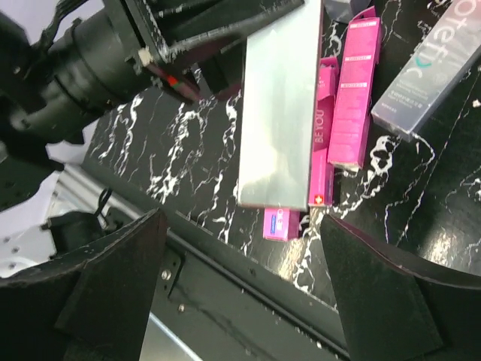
Which side edge of the image is the silver box near (428, 71) close to, left or right? -> Right
A crop window starts centred on the image; to move it farther from the pink boxes near (354, 90), should it slide right or left? -> Left
